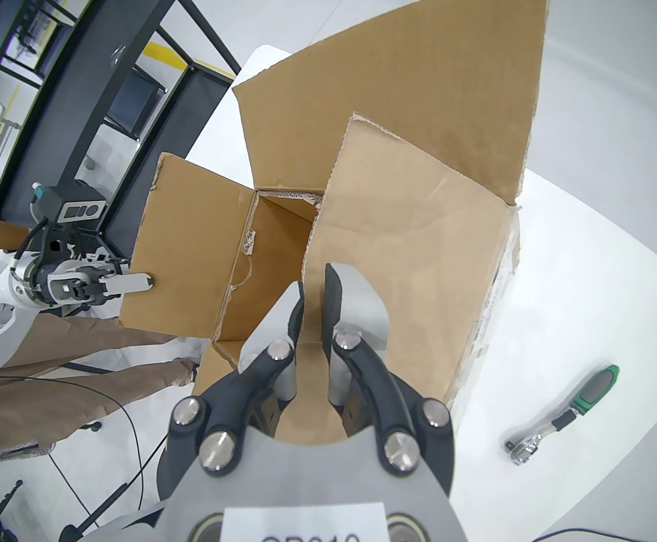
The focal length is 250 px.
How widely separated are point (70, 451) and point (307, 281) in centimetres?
217.0

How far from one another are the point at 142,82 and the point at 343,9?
1269mm

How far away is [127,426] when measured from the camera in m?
1.22

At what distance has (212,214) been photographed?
0.32m

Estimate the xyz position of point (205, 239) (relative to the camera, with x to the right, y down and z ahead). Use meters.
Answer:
(-0.154, -0.038, 0.330)

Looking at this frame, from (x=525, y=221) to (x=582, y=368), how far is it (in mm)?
231

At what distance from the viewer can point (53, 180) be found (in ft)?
1.80

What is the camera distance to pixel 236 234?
13.75 inches

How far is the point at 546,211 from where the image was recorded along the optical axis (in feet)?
1.18

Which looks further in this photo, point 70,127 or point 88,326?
point 88,326

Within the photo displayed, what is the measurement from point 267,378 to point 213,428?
19 millimetres

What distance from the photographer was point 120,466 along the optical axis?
121.0cm

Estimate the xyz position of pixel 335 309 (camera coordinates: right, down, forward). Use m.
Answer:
(0.006, 0.016, 0.093)

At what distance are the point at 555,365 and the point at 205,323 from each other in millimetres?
523

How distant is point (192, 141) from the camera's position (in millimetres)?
873

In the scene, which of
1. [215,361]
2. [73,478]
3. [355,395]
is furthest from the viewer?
[73,478]

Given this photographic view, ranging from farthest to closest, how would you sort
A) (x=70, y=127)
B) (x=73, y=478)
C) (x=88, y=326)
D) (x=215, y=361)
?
(x=73, y=478) → (x=88, y=326) → (x=70, y=127) → (x=215, y=361)

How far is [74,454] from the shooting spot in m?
1.31

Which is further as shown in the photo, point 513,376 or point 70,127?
point 70,127

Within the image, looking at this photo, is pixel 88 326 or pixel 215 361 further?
pixel 88 326

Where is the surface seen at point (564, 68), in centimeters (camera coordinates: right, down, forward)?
(103.0, -84.9, 89.6)

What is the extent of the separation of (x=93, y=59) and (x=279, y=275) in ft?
2.55

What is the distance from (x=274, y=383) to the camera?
0.08m
